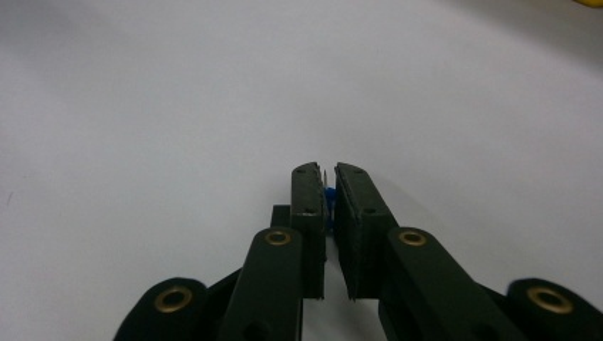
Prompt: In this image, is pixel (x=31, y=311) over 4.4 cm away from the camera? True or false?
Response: True.

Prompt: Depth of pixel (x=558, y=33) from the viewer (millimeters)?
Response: 154 mm.

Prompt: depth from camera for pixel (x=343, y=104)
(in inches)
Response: 5.3 in.

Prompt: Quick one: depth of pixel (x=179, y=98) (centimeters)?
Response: 13.9 cm.

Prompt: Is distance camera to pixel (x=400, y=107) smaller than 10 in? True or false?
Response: True.

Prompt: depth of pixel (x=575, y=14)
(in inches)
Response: 6.3 in.

